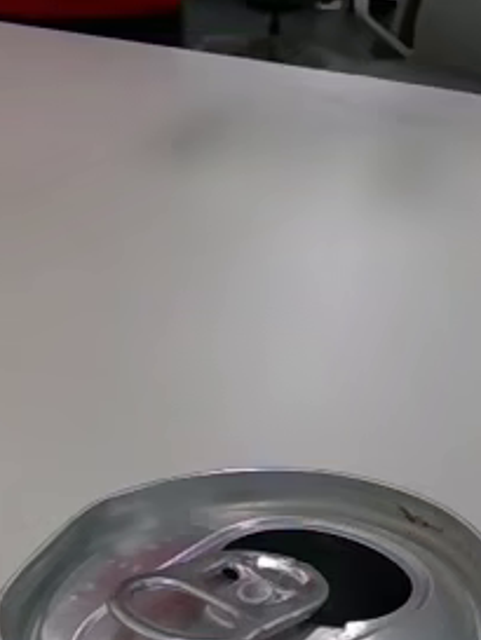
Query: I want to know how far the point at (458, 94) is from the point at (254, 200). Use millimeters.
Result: Somewhere around 355 mm.
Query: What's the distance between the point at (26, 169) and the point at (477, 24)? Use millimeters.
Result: Around 2309 mm.
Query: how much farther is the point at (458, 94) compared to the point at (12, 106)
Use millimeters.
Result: Estimated 170 mm.
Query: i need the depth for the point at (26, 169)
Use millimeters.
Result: The point at (26, 169) sits about 530 mm away.
